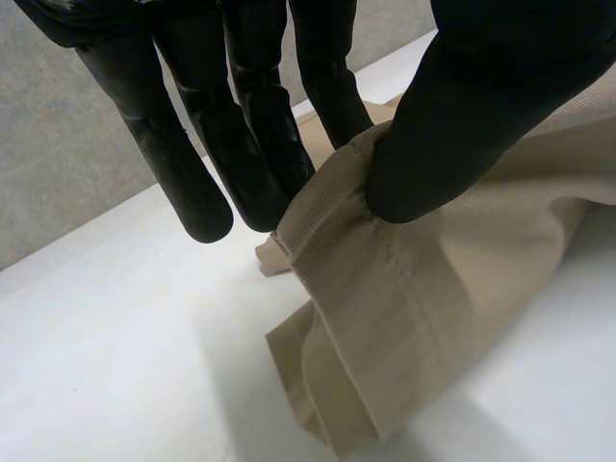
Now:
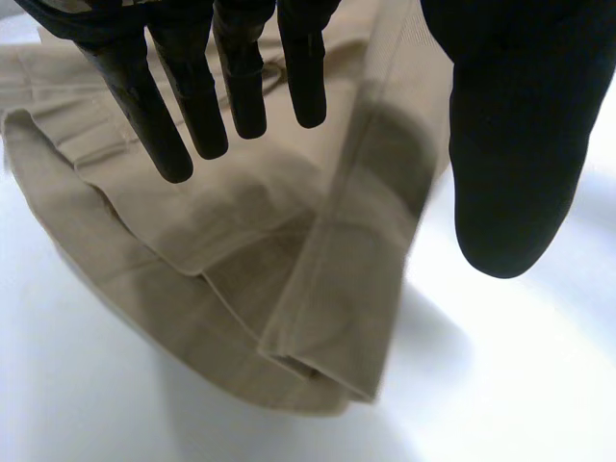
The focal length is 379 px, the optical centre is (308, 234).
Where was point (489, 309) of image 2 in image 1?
out of view
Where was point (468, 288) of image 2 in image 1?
out of view
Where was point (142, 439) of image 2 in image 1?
out of view
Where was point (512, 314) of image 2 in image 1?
out of view
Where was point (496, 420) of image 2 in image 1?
out of view
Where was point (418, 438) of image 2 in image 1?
out of view
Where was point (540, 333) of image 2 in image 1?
out of view
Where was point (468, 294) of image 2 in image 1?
out of view
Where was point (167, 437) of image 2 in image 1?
out of view
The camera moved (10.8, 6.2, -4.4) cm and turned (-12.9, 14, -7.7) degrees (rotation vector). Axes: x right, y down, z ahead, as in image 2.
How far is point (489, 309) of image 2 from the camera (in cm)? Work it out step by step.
Same point in image 1: out of view, so can't triangulate
Depth by eye ~ 30.1 cm
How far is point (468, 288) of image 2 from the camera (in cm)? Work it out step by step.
Same point in image 1: out of view, so can't triangulate
Depth by eye ~ 31.3 cm
